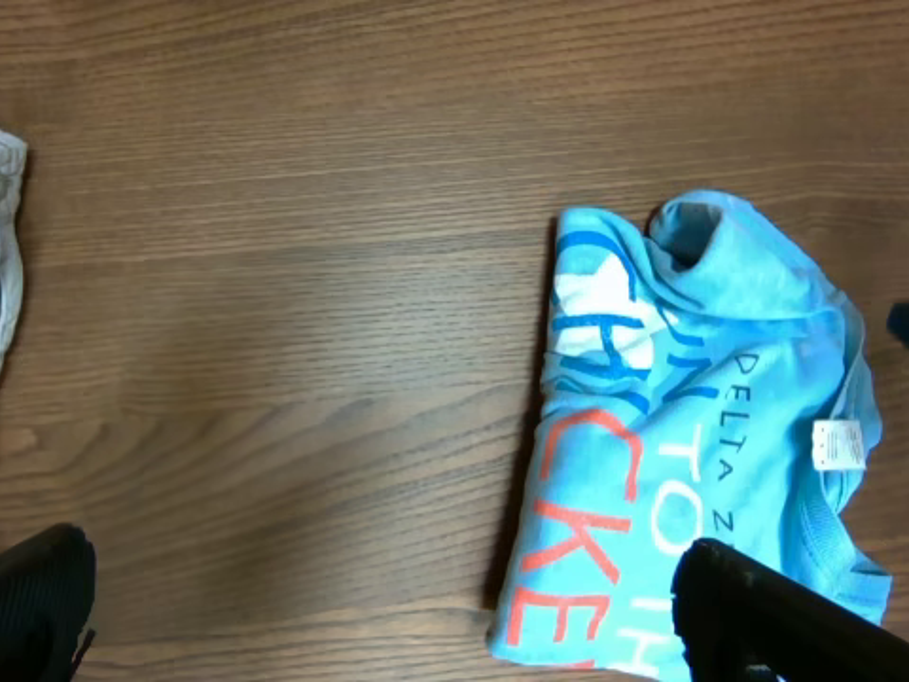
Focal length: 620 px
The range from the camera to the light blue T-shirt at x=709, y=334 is 34.1 centimetres.
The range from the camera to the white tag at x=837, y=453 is 32.7 centimetres.
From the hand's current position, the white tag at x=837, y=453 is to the right.
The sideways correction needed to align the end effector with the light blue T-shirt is 17.9 centimetres right.
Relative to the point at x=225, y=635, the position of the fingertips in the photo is higher.
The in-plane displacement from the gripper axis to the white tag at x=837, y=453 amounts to 24.2 centimetres right and 12.6 centimetres down.
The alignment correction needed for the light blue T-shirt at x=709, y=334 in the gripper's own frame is 17.9 centimetres right and 7.4 centimetres down.
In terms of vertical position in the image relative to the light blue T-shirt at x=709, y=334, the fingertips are further down.
